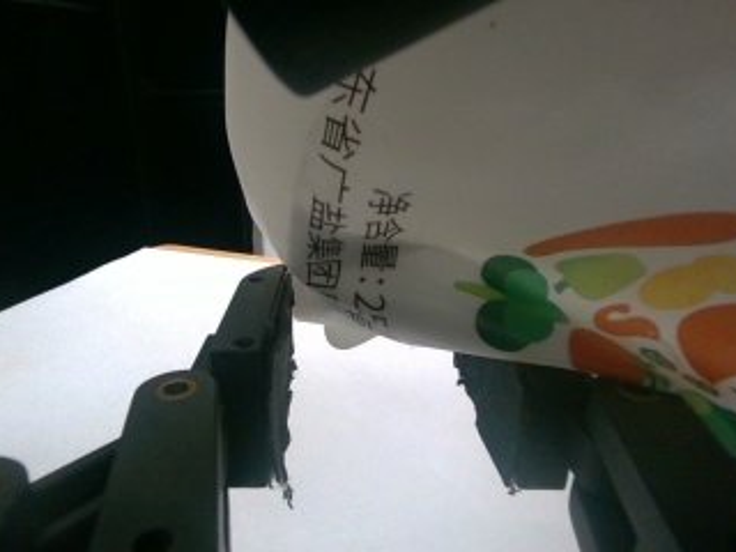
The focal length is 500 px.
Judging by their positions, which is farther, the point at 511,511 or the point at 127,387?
the point at 127,387

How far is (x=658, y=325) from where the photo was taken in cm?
6.8

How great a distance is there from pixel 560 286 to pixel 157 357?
0.34 meters

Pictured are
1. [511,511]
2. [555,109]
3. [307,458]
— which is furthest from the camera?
[307,458]

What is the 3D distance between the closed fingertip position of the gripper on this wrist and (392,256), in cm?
4.1

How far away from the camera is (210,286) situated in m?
0.47

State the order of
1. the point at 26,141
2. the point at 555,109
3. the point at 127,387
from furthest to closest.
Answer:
the point at 26,141
the point at 127,387
the point at 555,109

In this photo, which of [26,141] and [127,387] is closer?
[127,387]

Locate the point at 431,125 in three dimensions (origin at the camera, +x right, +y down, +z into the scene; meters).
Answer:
(0.008, -0.019, 0.065)

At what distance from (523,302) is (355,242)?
25 mm

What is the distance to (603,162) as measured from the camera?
0.06 m

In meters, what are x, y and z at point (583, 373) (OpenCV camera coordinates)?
(0.032, 0.014, 0.076)

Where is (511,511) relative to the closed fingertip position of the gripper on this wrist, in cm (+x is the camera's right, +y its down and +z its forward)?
(6.6, 10.4, 12.6)

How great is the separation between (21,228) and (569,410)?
1.29 metres

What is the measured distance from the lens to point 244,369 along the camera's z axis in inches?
2.96

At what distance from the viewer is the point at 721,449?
62 millimetres

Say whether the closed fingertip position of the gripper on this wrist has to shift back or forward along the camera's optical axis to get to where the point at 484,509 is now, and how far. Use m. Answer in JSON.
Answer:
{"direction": "forward", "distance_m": 0.127}

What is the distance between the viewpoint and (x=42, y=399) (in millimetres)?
303

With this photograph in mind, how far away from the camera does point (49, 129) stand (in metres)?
1.09

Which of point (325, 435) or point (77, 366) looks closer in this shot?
point (325, 435)

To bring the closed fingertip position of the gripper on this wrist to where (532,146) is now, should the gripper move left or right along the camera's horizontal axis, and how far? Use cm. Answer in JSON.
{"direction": "right", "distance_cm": 2.0}

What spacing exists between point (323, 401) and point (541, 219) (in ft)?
0.87

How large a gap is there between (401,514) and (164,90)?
57.37 inches

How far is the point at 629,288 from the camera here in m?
0.07

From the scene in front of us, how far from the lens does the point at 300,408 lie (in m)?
0.30

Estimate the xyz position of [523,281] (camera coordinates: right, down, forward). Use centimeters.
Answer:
(2.1, 0.1, 7.0)

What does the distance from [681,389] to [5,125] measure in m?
1.29
